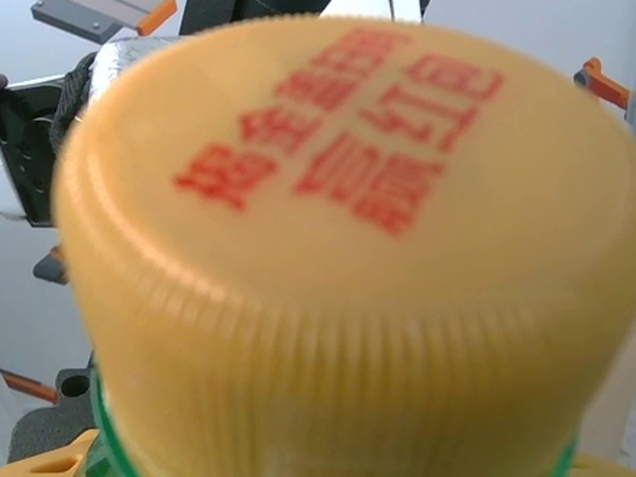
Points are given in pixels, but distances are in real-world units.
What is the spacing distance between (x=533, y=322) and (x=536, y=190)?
0.045 ft

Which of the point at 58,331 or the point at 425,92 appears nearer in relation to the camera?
the point at 425,92

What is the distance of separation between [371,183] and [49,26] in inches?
26.09

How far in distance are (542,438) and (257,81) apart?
0.044 m

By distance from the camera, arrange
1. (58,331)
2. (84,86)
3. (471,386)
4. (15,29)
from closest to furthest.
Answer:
(471,386) < (84,86) < (15,29) < (58,331)

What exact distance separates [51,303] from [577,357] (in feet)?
2.560

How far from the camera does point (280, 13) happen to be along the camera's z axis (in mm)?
172

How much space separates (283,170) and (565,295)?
2.7 cm

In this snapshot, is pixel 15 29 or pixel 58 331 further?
pixel 58 331

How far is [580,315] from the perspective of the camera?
48 millimetres

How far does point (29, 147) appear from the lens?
0.232 meters

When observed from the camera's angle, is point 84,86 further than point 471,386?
Yes

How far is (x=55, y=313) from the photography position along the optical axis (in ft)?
2.422

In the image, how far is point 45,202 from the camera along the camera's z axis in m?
0.238

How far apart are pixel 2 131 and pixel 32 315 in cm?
57.1

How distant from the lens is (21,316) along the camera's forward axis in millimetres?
732

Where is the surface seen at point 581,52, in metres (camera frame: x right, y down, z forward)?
(0.329, -0.231, 0.724)

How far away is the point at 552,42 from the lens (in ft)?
2.339

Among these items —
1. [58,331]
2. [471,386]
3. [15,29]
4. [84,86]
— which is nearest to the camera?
[471,386]

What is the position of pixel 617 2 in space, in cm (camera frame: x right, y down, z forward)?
(36.3, -28.6, 70.5)

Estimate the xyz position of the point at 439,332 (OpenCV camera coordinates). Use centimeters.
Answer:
(1.0, 0.7, 4.5)

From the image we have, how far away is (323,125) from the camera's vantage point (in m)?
0.057

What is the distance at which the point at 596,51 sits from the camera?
28.60 inches
